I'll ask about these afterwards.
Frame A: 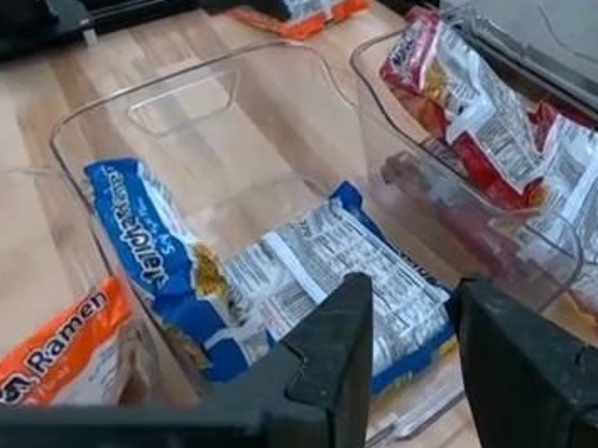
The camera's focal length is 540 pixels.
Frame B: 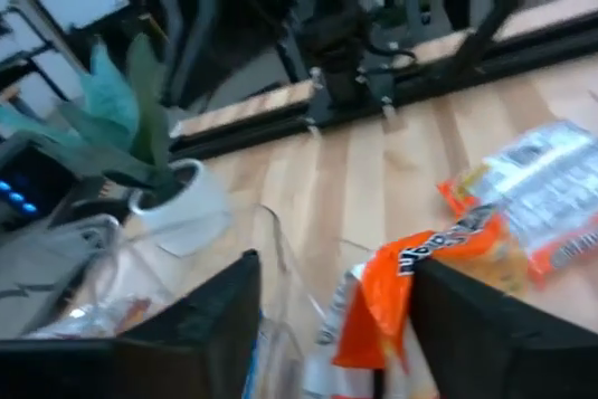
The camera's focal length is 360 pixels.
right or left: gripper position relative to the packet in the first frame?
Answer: Right
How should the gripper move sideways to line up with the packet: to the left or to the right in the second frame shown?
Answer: Right
